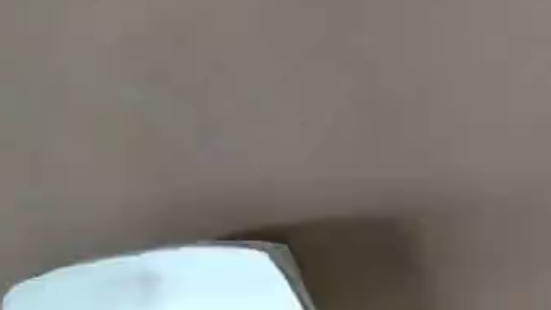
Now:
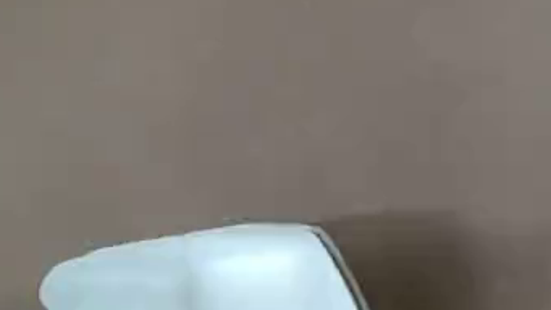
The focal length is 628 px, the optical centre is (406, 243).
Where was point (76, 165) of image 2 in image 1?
[30, 173]
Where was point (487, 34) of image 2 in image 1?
[430, 50]
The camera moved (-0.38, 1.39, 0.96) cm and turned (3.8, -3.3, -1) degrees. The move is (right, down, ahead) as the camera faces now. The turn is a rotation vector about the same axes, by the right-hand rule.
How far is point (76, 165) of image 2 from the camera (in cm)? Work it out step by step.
Match in image 1: (30, 173)
Lens distortion: small
Corrected for the turn = (30, 173) rotated by (-3.8, 3.3, 1) degrees = (80, 210)
Shift in y = 210 − 165 = 45 px
Pixels from centre = 210 − 243 = -33 px
Depth = (focal length × move down − pixels from centre × move ahead) ÷ shift = (628 × 1.39 − (-33) × 0.96) ÷ 45 = (872.92 − (-31.68)) ÷ 45 = 904.6 ÷ 45 = 20.1 cm
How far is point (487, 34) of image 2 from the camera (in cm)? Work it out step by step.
Match in image 1: (430, 50)
Lens distortion: small
Corrected for the turn = (430, 50) rotated by (-3.8, 3.3, 1) degrees = (469, 95)
Shift in y = 95 − 34 = 61 px
Pixels from centre = 95 − 243 = -148 px
Depth = (focal length × move down − pixels from centre × move ahead) ÷ shift = (628 × 1.39 − (-148) × 0.96) ÷ 61 = (872.92 − (-142.08)) ÷ 61 = 1015 ÷ 61 = 16.6 cm
